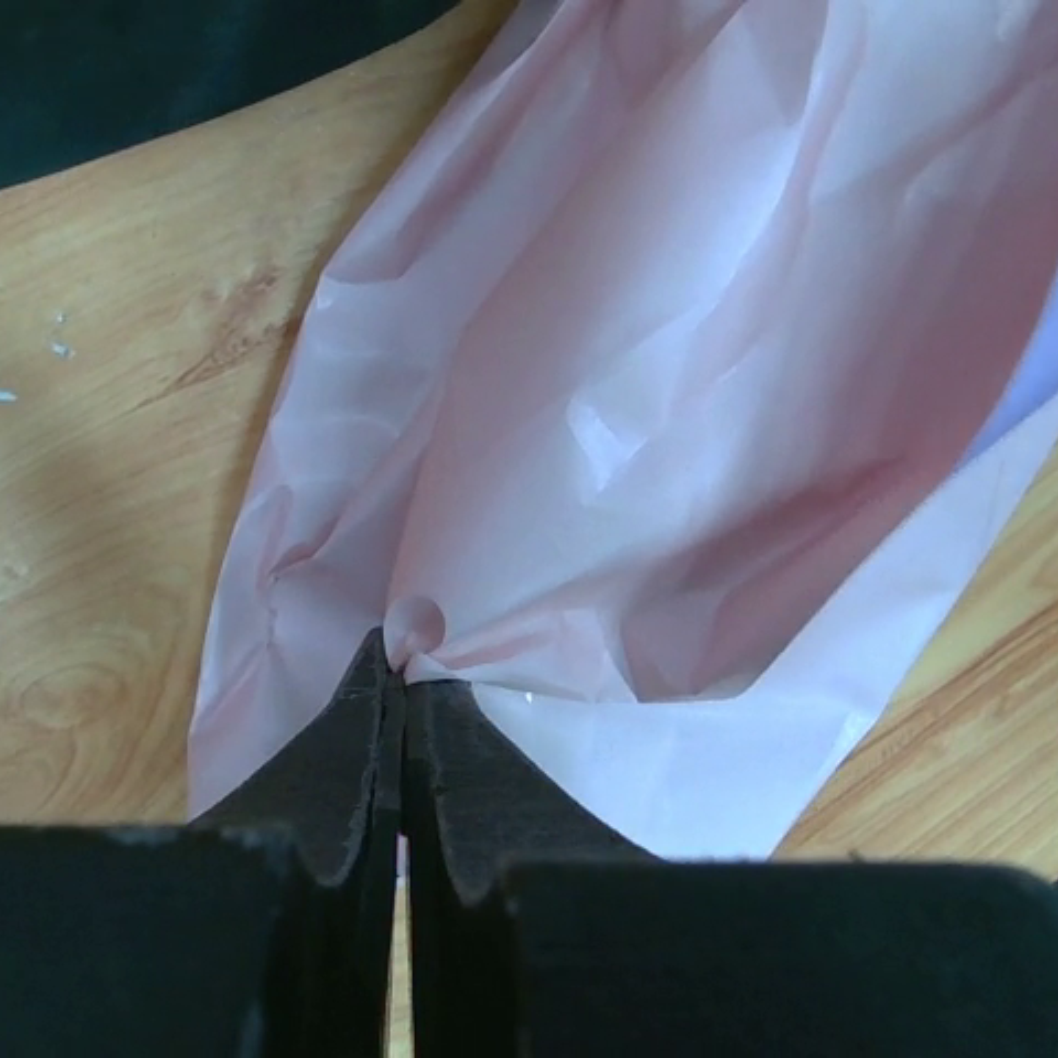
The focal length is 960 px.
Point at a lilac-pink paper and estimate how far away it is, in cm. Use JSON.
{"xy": [768, 243], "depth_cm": 12.6}
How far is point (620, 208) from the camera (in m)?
0.126
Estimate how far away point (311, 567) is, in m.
0.148
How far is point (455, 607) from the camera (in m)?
0.126
